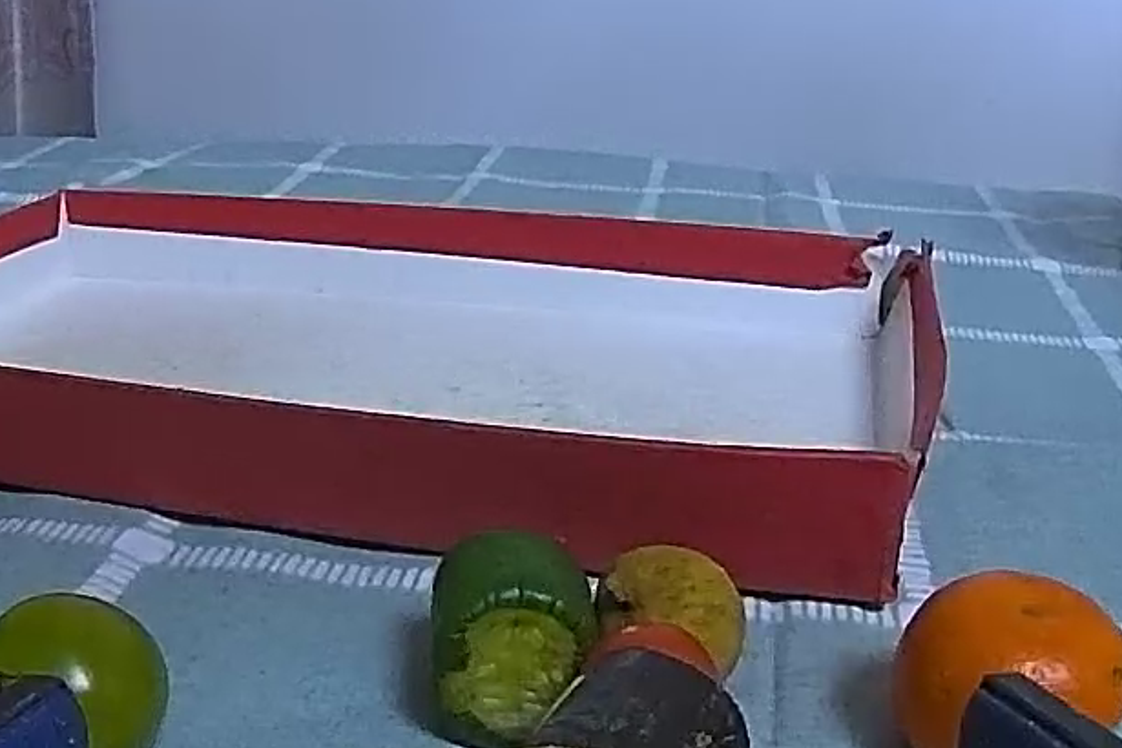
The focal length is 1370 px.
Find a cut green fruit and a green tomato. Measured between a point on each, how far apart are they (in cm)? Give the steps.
Cut green fruit: pixel (506, 592), depth ~ 23.8 cm
Green tomato: pixel (81, 641), depth ~ 21.6 cm
Gap across the image ~ 7.1 cm
Depth gap = 23.8 - 21.6 = 2.2 cm
Distance = sqrt(gap across the image**2 + depth gap**2) = sqrt(7.1**2 + 2.2**2) = 7.4 cm
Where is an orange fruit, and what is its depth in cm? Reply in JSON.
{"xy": [993, 624], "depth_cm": 22.4}
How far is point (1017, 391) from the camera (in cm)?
41.5
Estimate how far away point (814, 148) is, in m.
1.169
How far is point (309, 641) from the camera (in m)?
0.270
